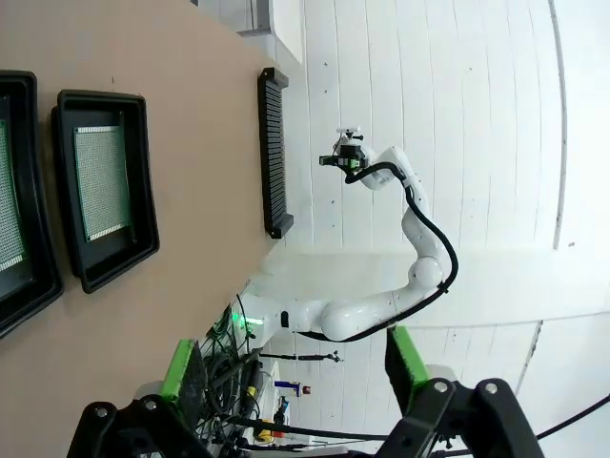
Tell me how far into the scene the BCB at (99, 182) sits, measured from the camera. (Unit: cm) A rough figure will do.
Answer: 33 centimetres.
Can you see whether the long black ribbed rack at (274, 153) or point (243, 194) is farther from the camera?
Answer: The long black ribbed rack at (274, 153).
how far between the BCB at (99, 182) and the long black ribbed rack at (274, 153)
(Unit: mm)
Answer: 699 millimetres.
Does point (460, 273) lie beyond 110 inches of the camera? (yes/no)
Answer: No.
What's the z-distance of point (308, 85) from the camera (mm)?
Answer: 2038 millimetres.
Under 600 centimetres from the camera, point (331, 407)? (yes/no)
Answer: Yes.
